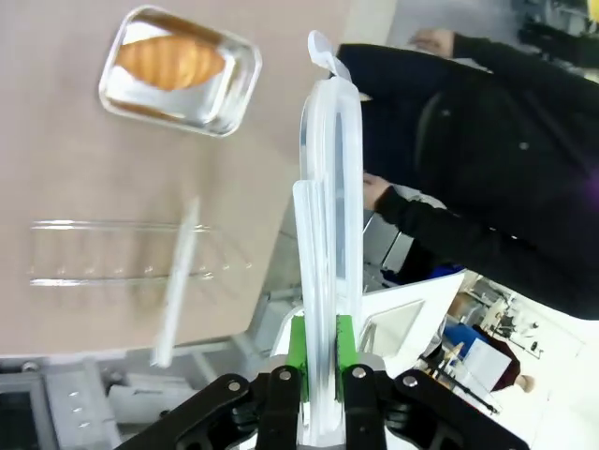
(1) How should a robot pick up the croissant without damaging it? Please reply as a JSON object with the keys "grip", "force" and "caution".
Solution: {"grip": "Hold it across the sides of its body", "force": "gentle", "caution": "Avoid squeezing, as it may be crushed or flake"}
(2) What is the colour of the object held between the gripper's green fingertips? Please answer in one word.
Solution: White
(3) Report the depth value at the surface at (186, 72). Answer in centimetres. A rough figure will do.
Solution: 36 cm
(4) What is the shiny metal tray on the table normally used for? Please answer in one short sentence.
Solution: It is normally used for holding or serving food.
